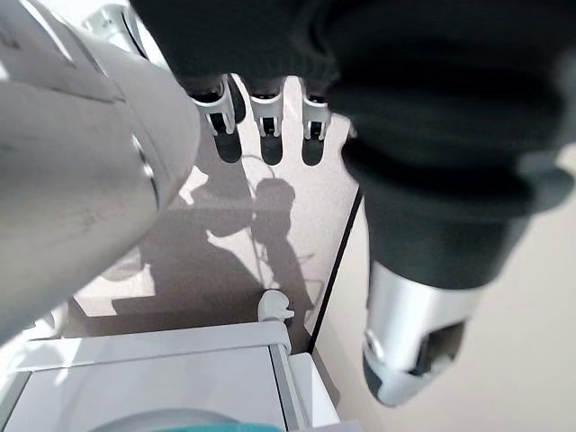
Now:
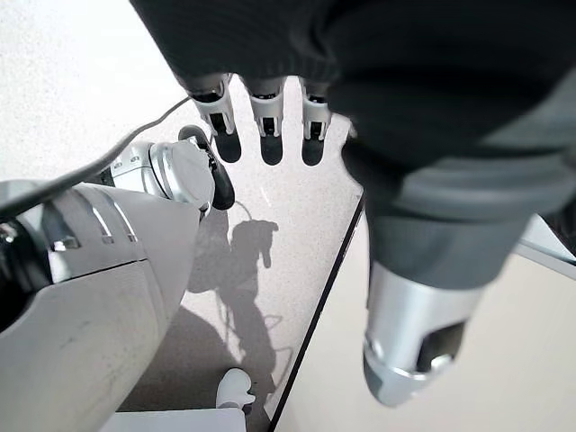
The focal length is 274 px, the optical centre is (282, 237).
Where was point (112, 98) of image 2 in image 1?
out of view
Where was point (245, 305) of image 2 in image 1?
[274, 227]
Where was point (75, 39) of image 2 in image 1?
out of view
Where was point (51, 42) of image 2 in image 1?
out of view
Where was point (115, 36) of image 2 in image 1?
out of view
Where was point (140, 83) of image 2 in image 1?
out of view
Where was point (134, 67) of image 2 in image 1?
out of view
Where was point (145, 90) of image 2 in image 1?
out of view
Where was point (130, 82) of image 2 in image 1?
out of view
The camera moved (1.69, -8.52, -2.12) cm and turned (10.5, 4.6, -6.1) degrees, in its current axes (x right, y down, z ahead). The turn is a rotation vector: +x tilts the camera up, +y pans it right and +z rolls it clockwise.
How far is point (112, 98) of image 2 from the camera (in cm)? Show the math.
Match in image 1: out of view, so can't triangulate
Depth ≈ 56.2 cm
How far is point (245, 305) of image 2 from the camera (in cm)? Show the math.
Match in image 1: (274, 227)
Lens distortion: small
Corrected for the turn = (274, 227) rotated by (-10.5, -4.6, 6.1) degrees = (250, 276)
Shift in y = 276 − 305 = -29 px
Pixels from centre = 276 − 237 = 39 px
Depth = (focal length × move down − pixels from centre × move ahead) / shift = (274 × (-8.52) − 39 × (-2.12)) / (-29) = (-2334.48 − (-82.68)) / (-29) = -2251.8 / (-29) = 77.6 cm
